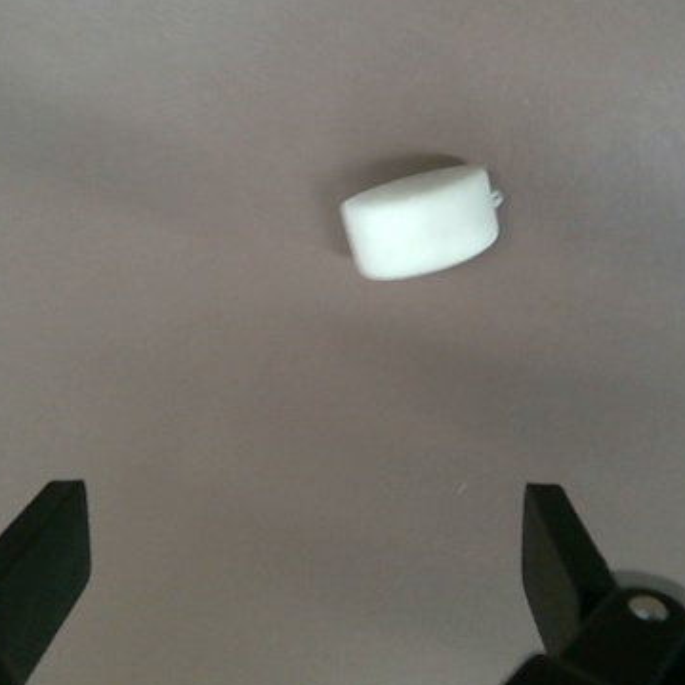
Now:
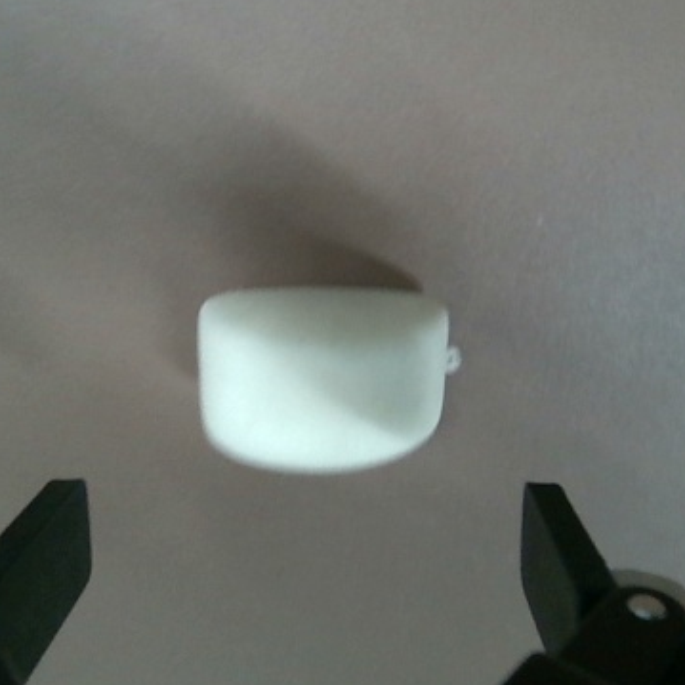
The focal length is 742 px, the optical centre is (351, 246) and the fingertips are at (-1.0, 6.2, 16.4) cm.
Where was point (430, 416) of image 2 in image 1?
[490, 230]
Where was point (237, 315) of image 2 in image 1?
[364, 202]
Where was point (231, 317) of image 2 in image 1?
[361, 204]
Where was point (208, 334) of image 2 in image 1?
[349, 217]
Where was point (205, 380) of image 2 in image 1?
[354, 243]
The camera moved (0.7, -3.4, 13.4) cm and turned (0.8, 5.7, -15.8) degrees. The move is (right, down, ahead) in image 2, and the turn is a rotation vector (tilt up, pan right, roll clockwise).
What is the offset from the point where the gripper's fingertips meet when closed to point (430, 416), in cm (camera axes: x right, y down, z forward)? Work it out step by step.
Same point in image 1: (490, 230)
Lens distortion: small
Corrected for the turn = (490, 230) rotated by (-0.8, -5.7, 15.8) degrees = (413, 268)
Shift in y = 268 - 416 = -148 px
Pixels from centre = 268 - 246 = 22 px
Depth = (focal length * move down - pixels from centre * move ahead) / shift = (742 * (-3.4) - 22 * 13.4) / (-148) = (-2522.8 - 294.8) / (-148) = -2817.6 / (-148) = 19.0 cm
Right of the camera = (x - centre x) * depth / focal length = (430 - 351) * 19.0 / 742 = 2.0 cm
Down from the camera = (y - centre y) * depth / focal length = (416 - 246) * 19.0 / 742 = 4.4 cm
From the fingertips = (right, down, depth) - fingertips = (2.0, 4.4, 19.0) - (-1.0, 6.2, 16.4) = (3.0, -1.8, 2.6) cm
Between the fingers? no
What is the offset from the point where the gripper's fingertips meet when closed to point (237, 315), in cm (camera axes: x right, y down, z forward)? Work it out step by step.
Same point in image 1: (364, 202)
Lens distortion: small
Corrected for the turn = (364, 202) rotated by (-0.8, -5.7, 15.8) degrees = (301, 207)
Shift in y = 207 - 315 = -108 px
Pixels from centre = 207 - 246 = -39 px
Depth = (focal length * move down - pixels from centre * move ahead) / shift = (742 * (-3.4) - (-39) * 13.4) / (-108) = (-2522.8 - (-522.6)) / (-108) = -2000.2 / (-108) = 18.5 cm
Right of the camera = (x - centre x) * depth / focal length = (237 - 351) * 18.5 / 742 = -2.8 cm
Down from the camera = (y - centre y) * depth / focal length = (315 - 246) * 18.5 / 742 = 1.7 cm
From the fingertips = (right, down, depth) - fingertips = (-2.8, 1.7, 18.5) - (-1.0, 6.2, 16.4) = (-1.8, -4.5, 2.1) cm
Between the fingers? no
